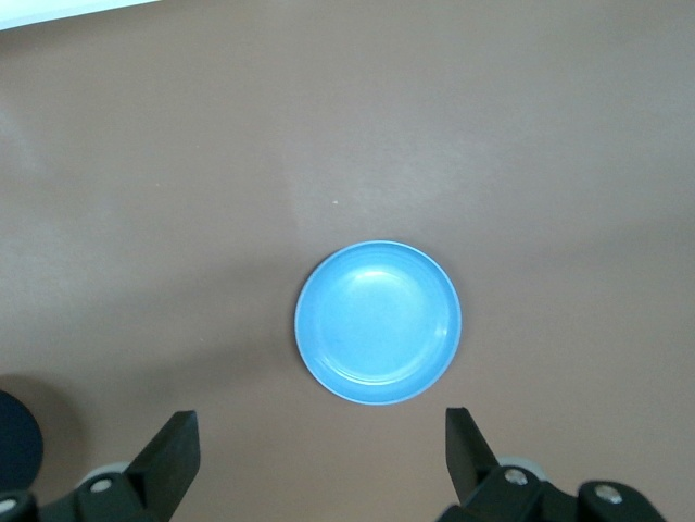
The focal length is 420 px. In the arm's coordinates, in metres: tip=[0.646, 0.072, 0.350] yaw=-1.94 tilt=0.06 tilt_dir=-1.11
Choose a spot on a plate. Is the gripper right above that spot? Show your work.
Plate: at (380, 321)
Where the gripper would land: (326, 293)
Gap right in the picture ~ 0.066 m
Gap up in the picture ~ -0.037 m
Picture right, in the arm's axes = (cos(yaw), sin(yaw)) = (cos(-1.94), sin(-1.94)) = (-0.361, -0.933)
Picture up, in the arm's axes = (-sin(yaw), cos(yaw)) = (0.933, -0.361)
Move = gap right * picture right + gap up * picture up = 0.066 * (-0.361, -0.933) + (-0.037) * (0.933, -0.361) = (-0.058, -0.048) m
Goal = tip + move = (0.646, 0.072) + (-0.058, -0.048) = (0.588, 0.024) m
Distance to move = sqrt((-0.058)**2 + (-0.048)**2) = 0.075 m
Lined up (within 0.02 m)? 0.075 >= 0.02, so no
